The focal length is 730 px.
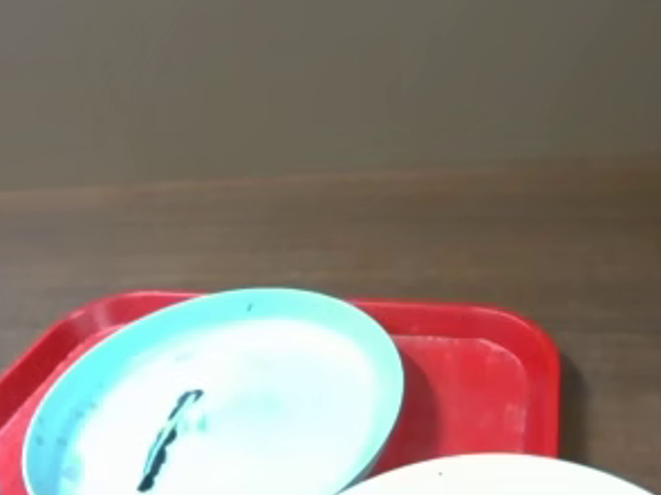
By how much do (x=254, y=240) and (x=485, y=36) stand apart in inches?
9.40

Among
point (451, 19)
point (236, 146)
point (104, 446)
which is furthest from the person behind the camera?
point (236, 146)

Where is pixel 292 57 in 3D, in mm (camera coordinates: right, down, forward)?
(-31, -157, 593)

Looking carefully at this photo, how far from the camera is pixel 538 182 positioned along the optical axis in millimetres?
571

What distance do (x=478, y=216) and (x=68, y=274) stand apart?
12.18 inches

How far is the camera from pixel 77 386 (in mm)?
401

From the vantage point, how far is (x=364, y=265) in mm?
501

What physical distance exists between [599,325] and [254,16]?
35.9 centimetres

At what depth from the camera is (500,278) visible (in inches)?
18.13

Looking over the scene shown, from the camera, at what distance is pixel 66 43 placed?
62.3cm

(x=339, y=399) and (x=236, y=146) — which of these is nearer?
(x=339, y=399)

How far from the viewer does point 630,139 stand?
0.58 m

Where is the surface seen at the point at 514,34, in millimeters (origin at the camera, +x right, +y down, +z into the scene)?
(143, -165, 553)

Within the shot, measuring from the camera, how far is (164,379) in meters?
0.42

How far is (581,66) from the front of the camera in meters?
0.56

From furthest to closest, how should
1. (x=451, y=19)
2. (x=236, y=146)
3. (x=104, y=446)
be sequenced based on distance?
(x=236, y=146), (x=451, y=19), (x=104, y=446)

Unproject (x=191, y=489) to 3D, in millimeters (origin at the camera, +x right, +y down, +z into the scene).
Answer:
(-64, 111, 341)

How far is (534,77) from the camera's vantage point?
22.35 inches

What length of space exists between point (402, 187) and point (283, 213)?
101 mm

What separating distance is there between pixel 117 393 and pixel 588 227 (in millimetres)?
325

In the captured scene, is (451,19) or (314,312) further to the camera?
(451,19)

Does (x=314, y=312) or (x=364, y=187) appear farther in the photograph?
(x=364, y=187)

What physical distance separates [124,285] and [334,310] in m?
0.18
